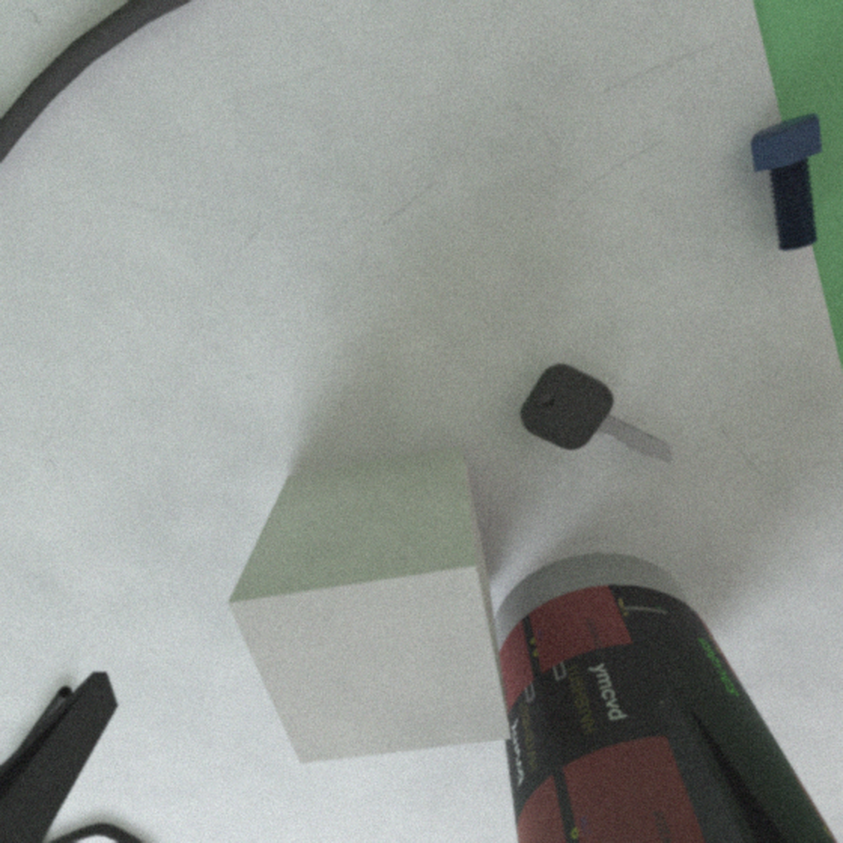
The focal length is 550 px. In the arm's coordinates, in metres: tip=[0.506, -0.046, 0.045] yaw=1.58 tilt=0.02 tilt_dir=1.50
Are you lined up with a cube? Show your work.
Cube: pixel (375, 610)
Going straight down, the gripper lands at: (390, 625)
Error right in the picture ≈ -0.003 m
Error up in the picture ≈ 0.004 m
Picture right, in the arm's axes = (cos(yaw), sin(yaw)) = (cos(1.58), sin(1.58)) = (-0.009, 1.000)
Picture up, in the arm's axes = (-sin(yaw), cos(yaw)) = (-1.000, -0.009)
Move = error right × picture right + error up × picture up = -0.003 × (-0.009, 1.000) + 0.004 × (-1.000, -0.009) = (-0.004, -0.003) m
Target = tip + move = (0.506, -0.046) + (-0.004, -0.003) = (0.502, -0.049) m
Length of the move = √((-0.004)² + (-0.003)²) = 0.005 m
Lined up (within 0.02 m)? 0.005 < 0.02, so yes
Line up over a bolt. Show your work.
Bolt: pixel (791, 176)
Going straight down, the gripper lands at: (390, 625)
Error right in the picture ≈ 0.089 m
Error up in the picture ≈ 0.089 m
Picture right, in the arm's axes = (cos(yaw), sin(yaw)) = (cos(1.58), sin(1.58)) = (-0.009, 1.000)
Picture up, in the arm's axes = (-sin(yaw), cos(yaw)) = (-1.000, -0.009)
Move = error right × picture right + error up × picture up = 0.089 × (-0.009, 1.000) + 0.089 × (-1.000, -0.009) = (-0.090, 0.088) m
Target = tip + move = (0.506, -0.046) + (-0.090, 0.088) = (0.416, 0.042) m
Length of the move = √((-0.090)² + 0.088²) = 0.126 m
Already lined up (within 0.02 m)? 0.126 ≥ 0.02, so no
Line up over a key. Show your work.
Key: pixel (581, 413)
Going straight down, the gripper lands at: (390, 625)
Error right in the picture ≈ 0.051 m
Error up in the picture ≈ 0.029 m
Picture right, in the arm's axes = (cos(yaw), sin(yaw)) = (cos(1.58), sin(1.58)) = (-0.009, 1.000)
Picture up, in the arm's axes = (-sin(yaw), cos(yaw)) = (-1.000, -0.009)
Move = error right × picture right + error up × picture up = 0.051 × (-0.009, 1.000) + 0.029 × (-1.000, -0.009) = (-0.029, 0.051) m
Target = tip + move = (0.506, -0.046) + (-0.029, 0.051) = (0.477, 0.005) m
Length of the move = √((-0.029)² + 0.051²) = 0.059 m
Already lined up (within 0.02 m)? 0.059 ≥ 0.02, so no
